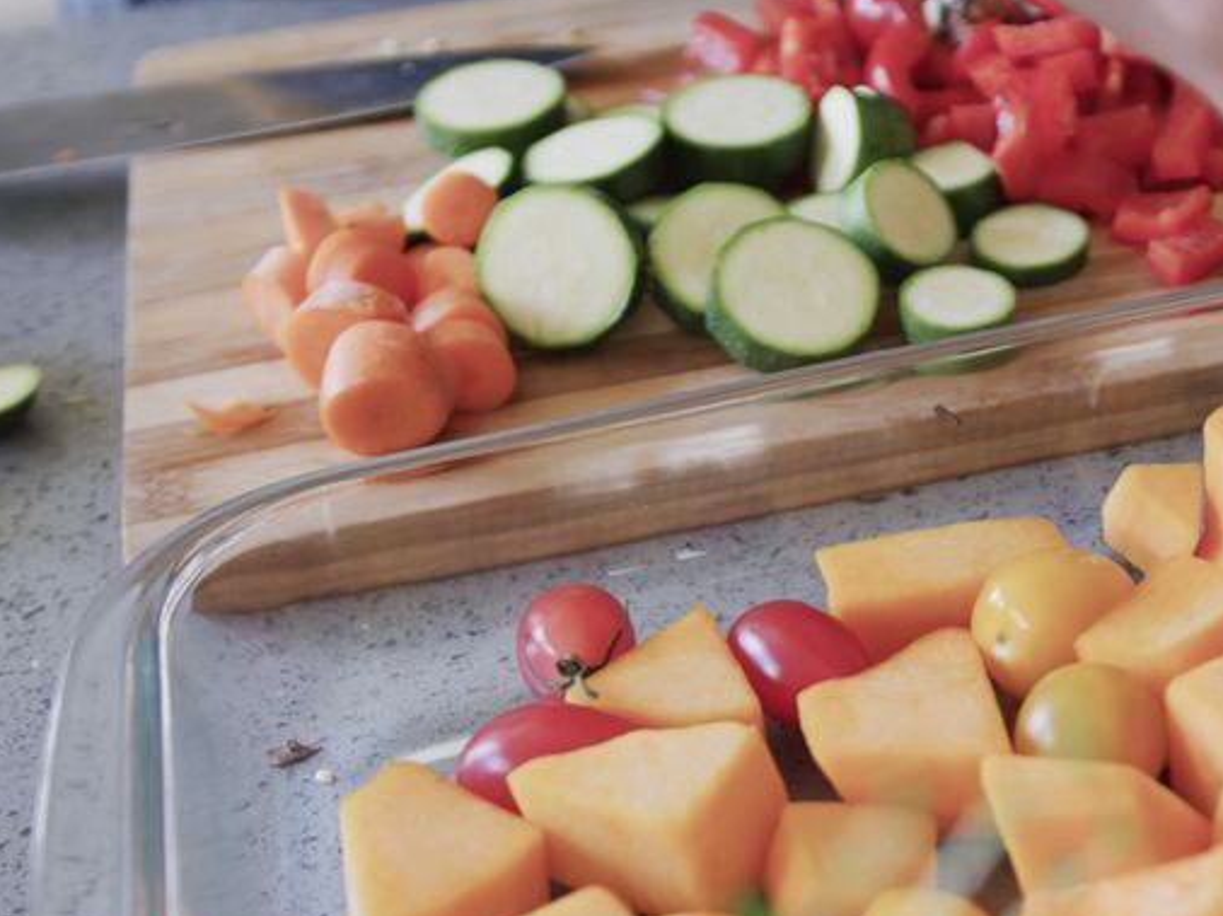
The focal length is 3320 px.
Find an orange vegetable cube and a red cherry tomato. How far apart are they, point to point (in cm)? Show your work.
Orange vegetable cube: pixel (661, 813), depth ≈ 59.5 cm
Red cherry tomato: pixel (530, 745), depth ≈ 61.8 cm
Difference across the image ≈ 2.9 cm
Depth difference = 61.8 - 59.5 = 2.3 cm
Distance = √(difference across the image² + depth difference²) = √(2.9² + 2.3²) = 3.7 cm
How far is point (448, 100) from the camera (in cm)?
84.9
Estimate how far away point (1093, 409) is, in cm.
72.4
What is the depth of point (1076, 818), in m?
0.590
